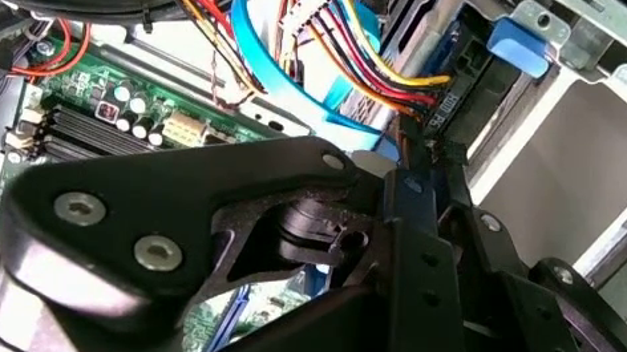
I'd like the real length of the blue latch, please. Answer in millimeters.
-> 19 millimeters
